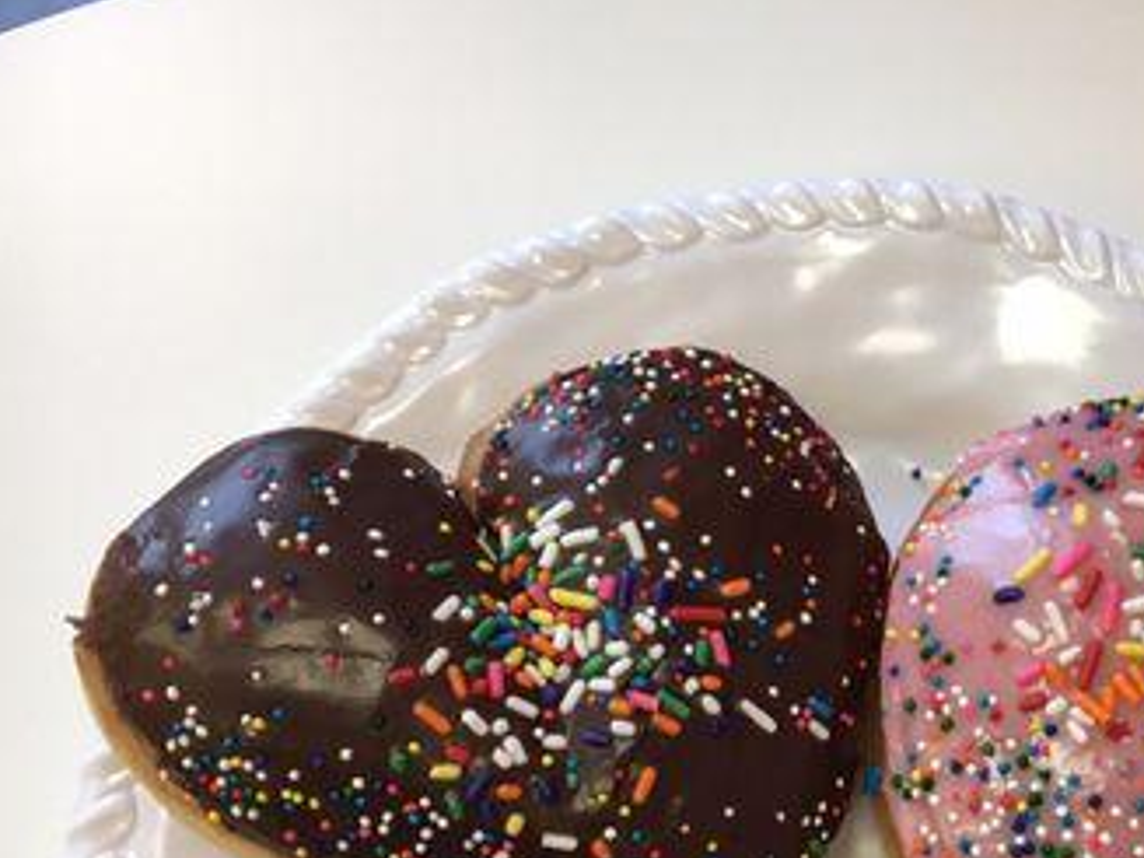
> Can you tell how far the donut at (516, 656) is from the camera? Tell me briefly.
The range from the camera to the donut at (516, 656) is 324 millimeters.
